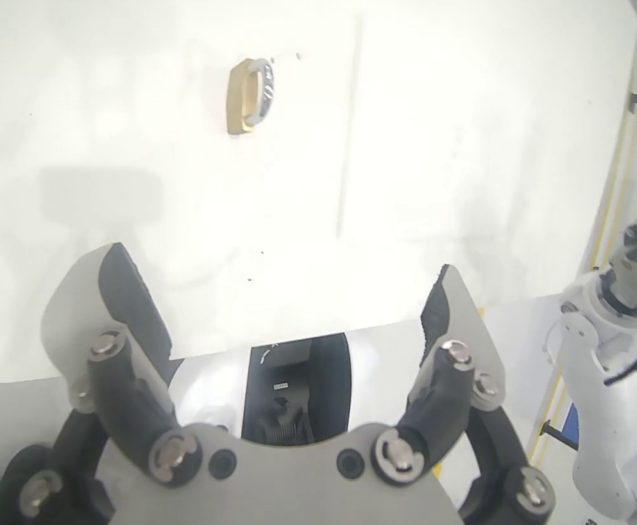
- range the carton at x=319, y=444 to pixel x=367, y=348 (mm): not visible
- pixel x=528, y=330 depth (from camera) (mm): 2275
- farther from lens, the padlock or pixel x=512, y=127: pixel x=512, y=127
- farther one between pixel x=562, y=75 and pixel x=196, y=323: pixel x=562, y=75
